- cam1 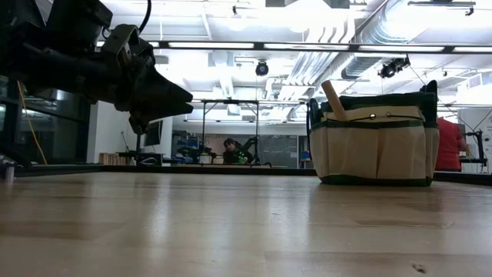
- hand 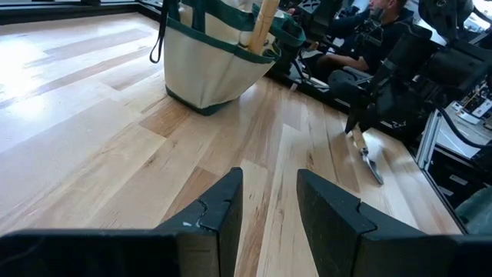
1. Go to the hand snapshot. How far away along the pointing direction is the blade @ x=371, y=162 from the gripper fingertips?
About 31.1 cm along the axis.
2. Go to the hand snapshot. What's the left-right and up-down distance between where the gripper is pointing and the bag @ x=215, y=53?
4.9 cm to the left and 5.2 cm up in the end effector's frame.
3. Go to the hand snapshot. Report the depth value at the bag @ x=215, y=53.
Looks like 29.5 cm.
